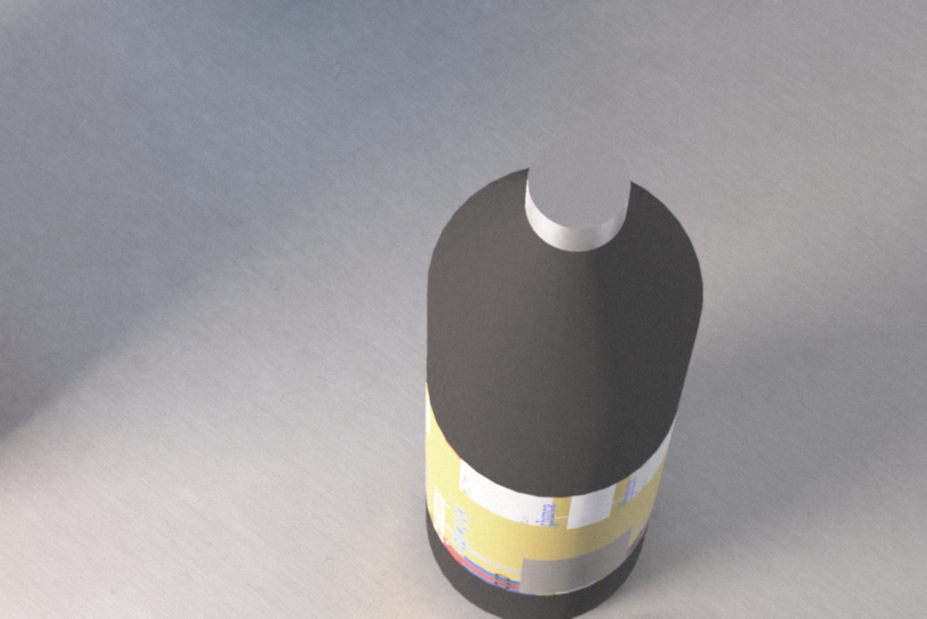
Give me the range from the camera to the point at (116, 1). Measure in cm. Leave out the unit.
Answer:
113.6
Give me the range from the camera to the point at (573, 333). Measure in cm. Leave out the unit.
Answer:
79.5
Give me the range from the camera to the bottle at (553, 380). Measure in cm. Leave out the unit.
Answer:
80.8
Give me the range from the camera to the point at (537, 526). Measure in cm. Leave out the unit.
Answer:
91.8
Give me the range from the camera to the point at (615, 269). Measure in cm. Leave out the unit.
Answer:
78.5
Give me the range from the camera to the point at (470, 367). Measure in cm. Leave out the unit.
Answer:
81.9
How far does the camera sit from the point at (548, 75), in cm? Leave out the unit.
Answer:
112.6
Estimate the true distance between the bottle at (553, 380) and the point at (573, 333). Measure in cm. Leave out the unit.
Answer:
2.0
